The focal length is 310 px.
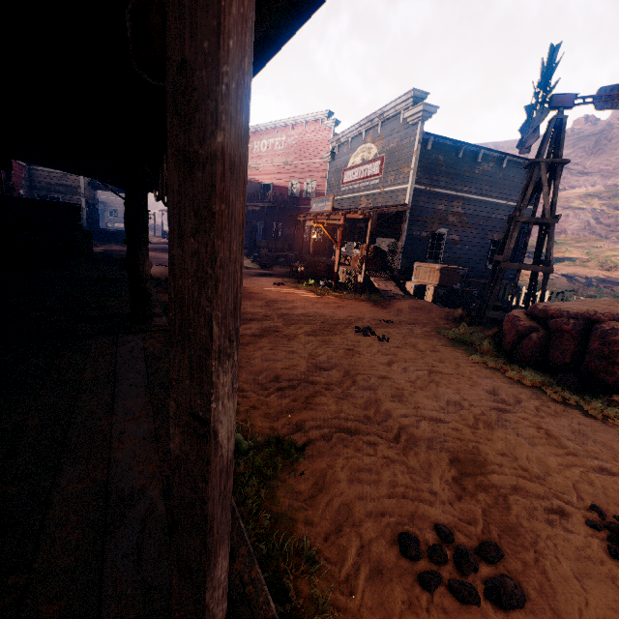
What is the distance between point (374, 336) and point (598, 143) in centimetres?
8127

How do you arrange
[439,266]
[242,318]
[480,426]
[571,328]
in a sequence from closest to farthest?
[480,426] → [571,328] → [242,318] → [439,266]

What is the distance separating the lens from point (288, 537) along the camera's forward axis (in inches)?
104

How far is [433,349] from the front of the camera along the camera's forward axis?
7.84 metres

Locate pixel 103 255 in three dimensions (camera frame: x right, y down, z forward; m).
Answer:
(-7.64, -2.00, 11.51)

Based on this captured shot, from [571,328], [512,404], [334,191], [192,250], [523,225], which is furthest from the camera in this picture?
[334,191]

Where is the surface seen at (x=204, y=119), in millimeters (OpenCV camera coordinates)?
(-247, -447, 728)

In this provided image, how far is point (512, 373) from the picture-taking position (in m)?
6.55

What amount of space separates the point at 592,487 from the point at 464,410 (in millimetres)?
1663

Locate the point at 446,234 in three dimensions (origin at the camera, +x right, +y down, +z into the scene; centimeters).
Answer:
(666, -365, 1507)

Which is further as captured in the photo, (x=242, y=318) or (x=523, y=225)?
(x=523, y=225)

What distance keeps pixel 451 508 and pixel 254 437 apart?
2246mm

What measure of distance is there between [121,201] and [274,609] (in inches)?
2470

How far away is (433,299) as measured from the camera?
1353cm

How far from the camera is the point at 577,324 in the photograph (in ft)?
20.8

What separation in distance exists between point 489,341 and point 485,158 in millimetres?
10980

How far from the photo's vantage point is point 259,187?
33.0m

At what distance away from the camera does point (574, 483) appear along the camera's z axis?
3.63 meters

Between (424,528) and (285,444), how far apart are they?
5.20 feet

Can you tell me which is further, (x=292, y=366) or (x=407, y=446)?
(x=292, y=366)

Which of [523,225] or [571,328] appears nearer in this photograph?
[571,328]

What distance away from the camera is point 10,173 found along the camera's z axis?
1294cm

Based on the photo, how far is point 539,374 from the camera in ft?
21.4
